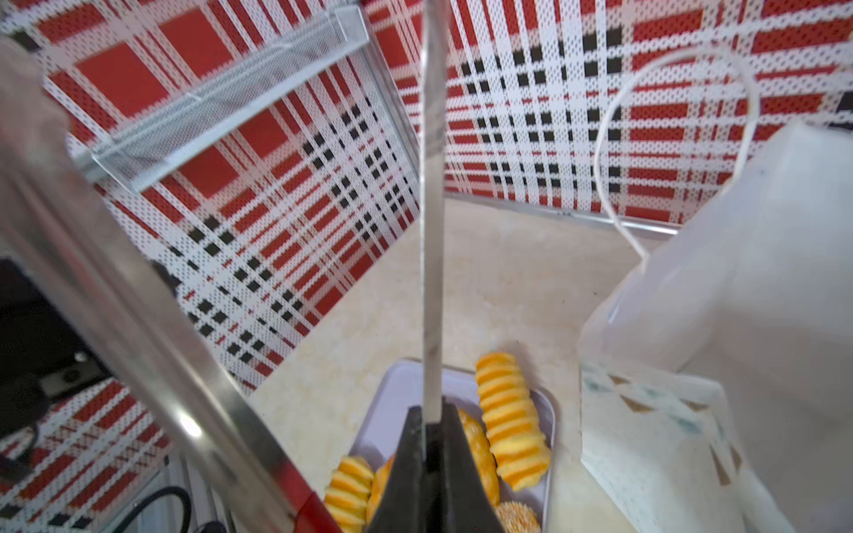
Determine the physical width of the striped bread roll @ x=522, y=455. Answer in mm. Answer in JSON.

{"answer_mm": 60}

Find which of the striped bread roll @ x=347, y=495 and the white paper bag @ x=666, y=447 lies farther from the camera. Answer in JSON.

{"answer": "striped bread roll"}

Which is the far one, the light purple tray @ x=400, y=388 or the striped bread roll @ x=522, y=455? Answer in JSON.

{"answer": "light purple tray"}

